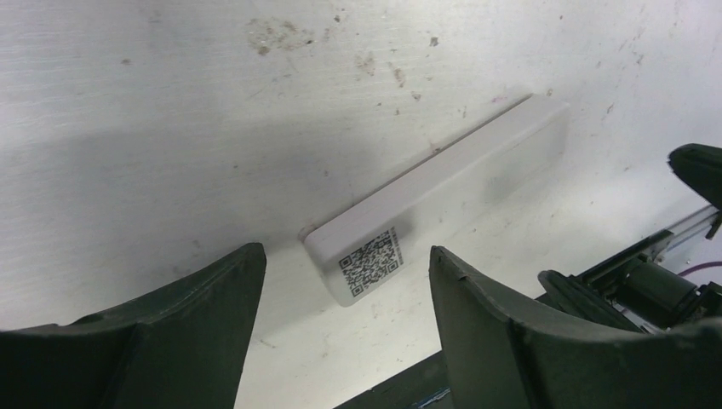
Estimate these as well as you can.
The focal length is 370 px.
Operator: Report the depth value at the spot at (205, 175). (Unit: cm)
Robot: That's 12.6 cm.
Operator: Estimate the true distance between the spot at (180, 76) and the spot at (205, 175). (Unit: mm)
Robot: 33 mm or so.
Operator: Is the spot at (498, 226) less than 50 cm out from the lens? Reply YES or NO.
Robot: YES
